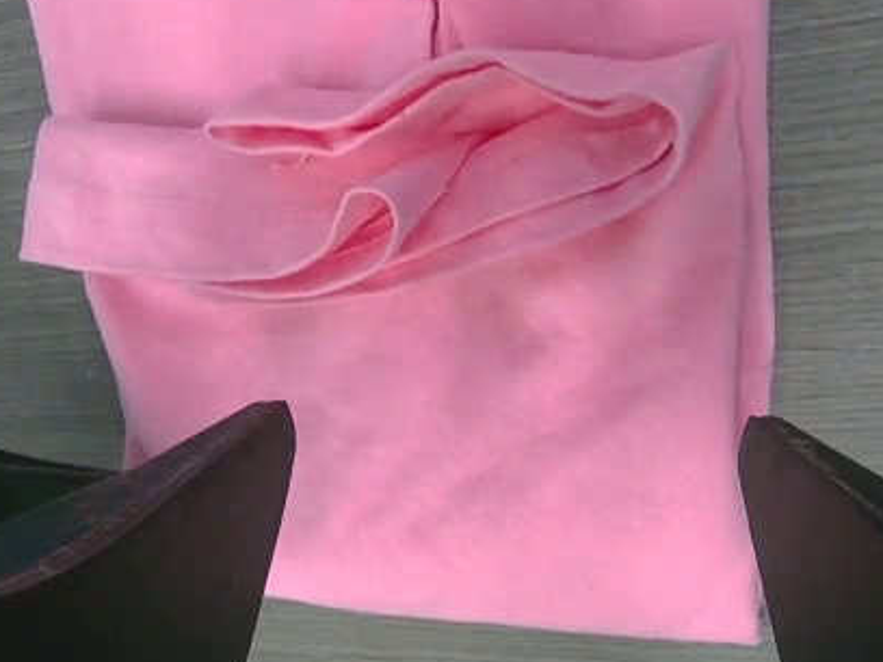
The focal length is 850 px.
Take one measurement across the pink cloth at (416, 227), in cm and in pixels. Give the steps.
Physical size ~ 20.0 cm
Edge pixels: (27, 227), (767, 227)
Apparent size = 767 - 27 = 740 px
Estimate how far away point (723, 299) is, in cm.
21.6
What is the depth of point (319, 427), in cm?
25.1
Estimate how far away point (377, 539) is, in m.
0.249
